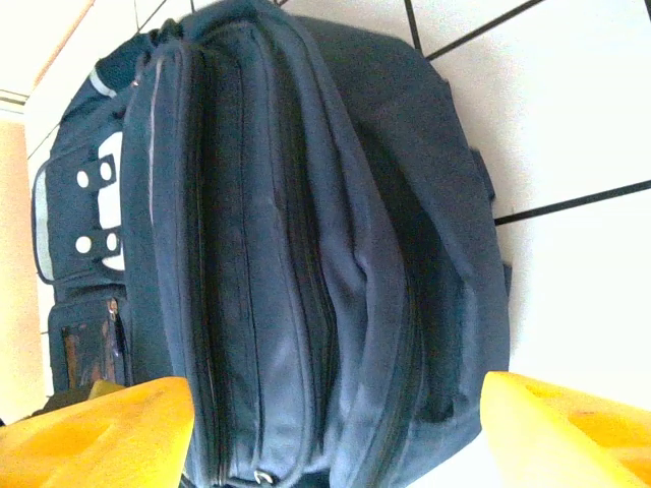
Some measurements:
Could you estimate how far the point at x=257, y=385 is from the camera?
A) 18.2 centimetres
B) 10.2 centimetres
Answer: A) 18.2 centimetres
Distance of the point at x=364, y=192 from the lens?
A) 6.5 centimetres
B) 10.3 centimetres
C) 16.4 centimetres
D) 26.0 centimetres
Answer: C) 16.4 centimetres
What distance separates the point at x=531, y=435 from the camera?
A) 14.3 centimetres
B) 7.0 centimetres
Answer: B) 7.0 centimetres
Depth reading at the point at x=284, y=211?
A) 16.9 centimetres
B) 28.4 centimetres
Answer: A) 16.9 centimetres
